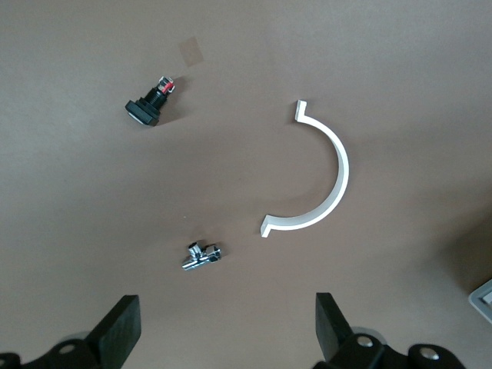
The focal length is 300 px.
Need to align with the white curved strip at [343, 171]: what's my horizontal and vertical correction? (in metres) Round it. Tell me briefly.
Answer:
The move is 0.14 metres right and 0.06 metres up.
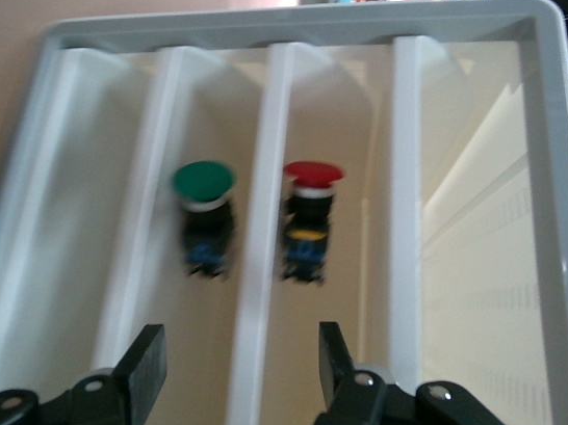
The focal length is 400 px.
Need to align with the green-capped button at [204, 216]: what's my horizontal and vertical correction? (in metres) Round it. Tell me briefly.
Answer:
The move is 0.03 metres left and 0.04 metres up.
